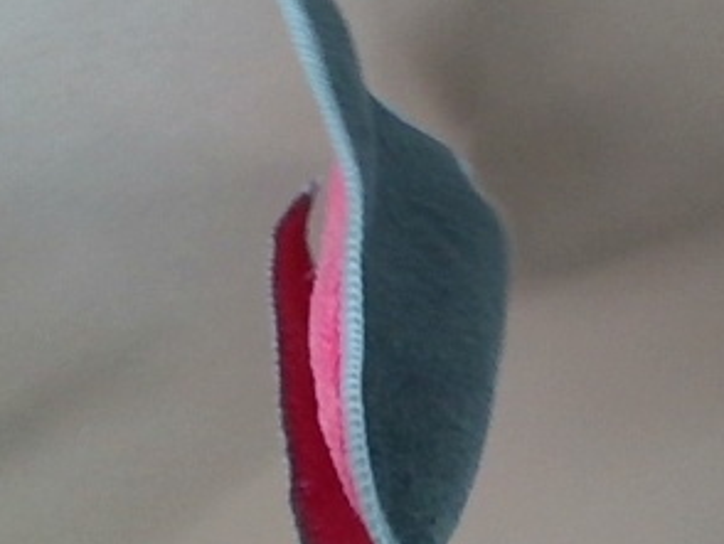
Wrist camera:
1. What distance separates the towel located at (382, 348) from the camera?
17.8 cm
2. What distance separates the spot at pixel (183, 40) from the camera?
45.1 cm
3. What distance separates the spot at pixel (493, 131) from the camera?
45.8 cm
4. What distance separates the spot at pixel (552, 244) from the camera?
47.4 cm
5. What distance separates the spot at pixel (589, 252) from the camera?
47.4 cm
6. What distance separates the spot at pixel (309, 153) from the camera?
46.4 cm
